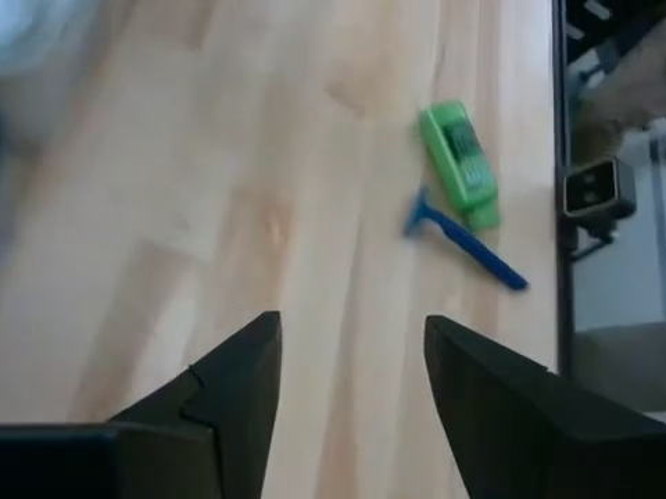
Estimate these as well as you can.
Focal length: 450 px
Question: Depth estimate for the green tube seen at [459, 164], please. Give it in centimetres. Write numbers in words.
Answer: thirty-three centimetres

Question: In three-dimensional space, how far apart are point [260, 422] and the green tube seen at [459, 164]? Give it in centimetres. Write numbers in words.
Answer: twenty-nine centimetres

Question: Say which is more distant from the camera: point [79, 384] or point [108, 25].
Answer: point [108, 25]

Question: Estimate the camera's range to point [260, 422]. Give it in centimetres. Write numbers in words.
Answer: eight centimetres

Question: So how far is point [330, 322] from point [108, 25]? Give it in centimetres. Write numbers in words.
Answer: twenty-two centimetres

Question: How far is point [322, 57] located from point [265, 67]? Give it in centimetres. Write numbers in words.
Answer: five centimetres

Question: Depth to point [265, 67], please. Give it in centimetres. Write numbers in words.
Answer: thirty centimetres

